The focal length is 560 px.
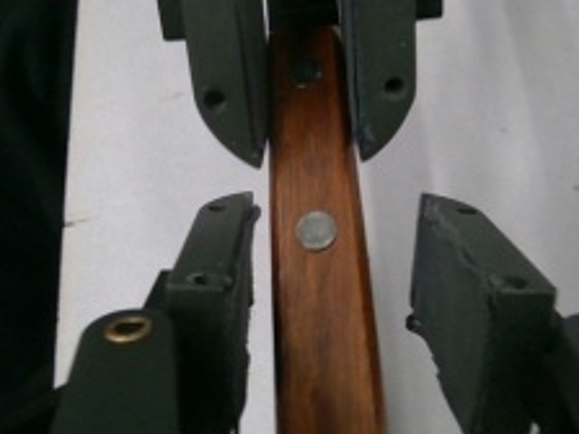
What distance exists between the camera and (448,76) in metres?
0.150

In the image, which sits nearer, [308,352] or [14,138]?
[308,352]

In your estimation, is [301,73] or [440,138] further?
[440,138]

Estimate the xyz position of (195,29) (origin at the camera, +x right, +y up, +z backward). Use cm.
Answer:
(-1.3, 2.5, -7.5)

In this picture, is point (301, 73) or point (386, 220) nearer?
point (301, 73)

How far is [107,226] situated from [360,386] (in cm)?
9.4

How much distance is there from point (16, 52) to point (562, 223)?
8.57 inches

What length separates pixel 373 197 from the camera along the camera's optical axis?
14.1 cm

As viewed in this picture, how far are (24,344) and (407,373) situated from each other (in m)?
0.157

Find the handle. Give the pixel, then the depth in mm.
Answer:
(319, 326), 76 mm

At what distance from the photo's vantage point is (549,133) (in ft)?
0.465

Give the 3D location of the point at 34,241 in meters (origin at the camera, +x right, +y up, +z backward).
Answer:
(-0.102, -0.010, -0.223)

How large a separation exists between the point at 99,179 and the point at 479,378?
11.6 centimetres

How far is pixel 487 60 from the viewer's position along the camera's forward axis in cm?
15.0

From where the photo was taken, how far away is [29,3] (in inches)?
9.37

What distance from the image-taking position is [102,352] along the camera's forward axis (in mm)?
55

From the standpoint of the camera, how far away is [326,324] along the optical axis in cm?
7.6

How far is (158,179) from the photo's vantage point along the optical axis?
14.9cm
